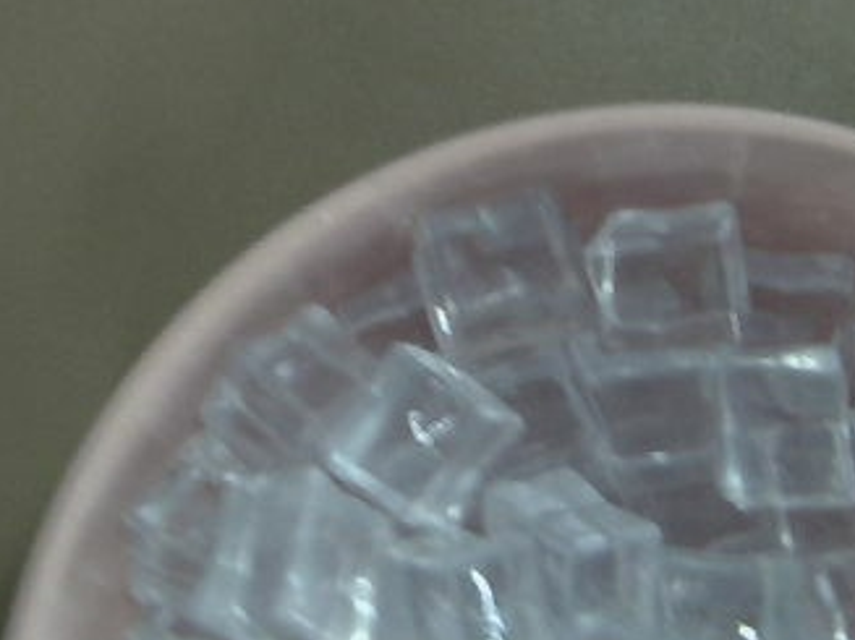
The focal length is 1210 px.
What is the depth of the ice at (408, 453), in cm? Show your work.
Actual size ≈ 2.6 cm
Edges: (375, 502), (465, 373)
Size in pixels = √((465 - 375)² + (502 - 373)²) = 157 px
Depth = focal length · actual size / size in pixels = 1210 · 2.6 / 157 = 20.0 cm
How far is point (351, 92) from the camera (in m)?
0.282
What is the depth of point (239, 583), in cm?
18.5
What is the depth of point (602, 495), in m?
0.209
